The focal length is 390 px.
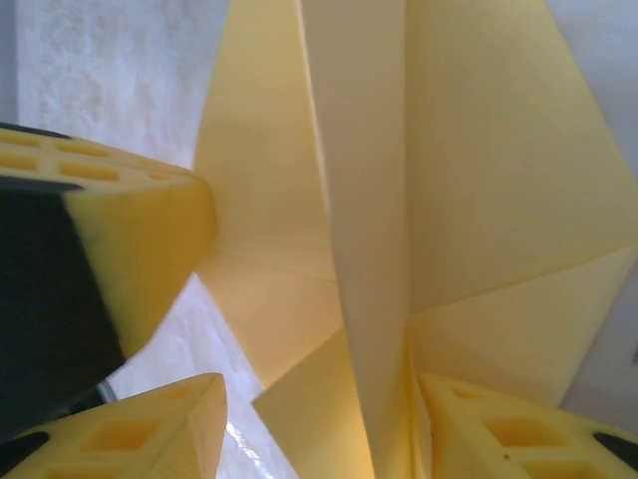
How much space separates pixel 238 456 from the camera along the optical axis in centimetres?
16.8

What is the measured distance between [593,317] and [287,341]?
0.086 m

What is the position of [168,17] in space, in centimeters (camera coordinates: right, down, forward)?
(-7.1, -10.6, 18.2)

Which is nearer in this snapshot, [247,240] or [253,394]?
[247,240]

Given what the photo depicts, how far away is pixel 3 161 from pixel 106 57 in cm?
21.2

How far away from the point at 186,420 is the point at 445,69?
0.304 feet

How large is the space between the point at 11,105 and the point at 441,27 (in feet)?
1.745

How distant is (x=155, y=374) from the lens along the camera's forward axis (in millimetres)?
225

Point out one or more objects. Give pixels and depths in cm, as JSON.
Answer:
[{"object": "paper", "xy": [449, 179], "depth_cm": 9.4}]

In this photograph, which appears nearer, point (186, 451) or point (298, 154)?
point (186, 451)

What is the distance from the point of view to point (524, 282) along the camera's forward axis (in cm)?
8.4

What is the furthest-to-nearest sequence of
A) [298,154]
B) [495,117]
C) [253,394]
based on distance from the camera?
[253,394] > [298,154] > [495,117]

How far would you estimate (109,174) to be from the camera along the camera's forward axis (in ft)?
0.264

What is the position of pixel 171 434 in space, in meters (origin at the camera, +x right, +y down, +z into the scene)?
(-0.024, 0.031, 0.063)

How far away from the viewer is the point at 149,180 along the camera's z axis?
0.081m

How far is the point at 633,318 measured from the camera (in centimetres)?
7.1

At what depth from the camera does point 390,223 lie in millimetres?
105

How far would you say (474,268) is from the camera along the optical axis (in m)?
0.091
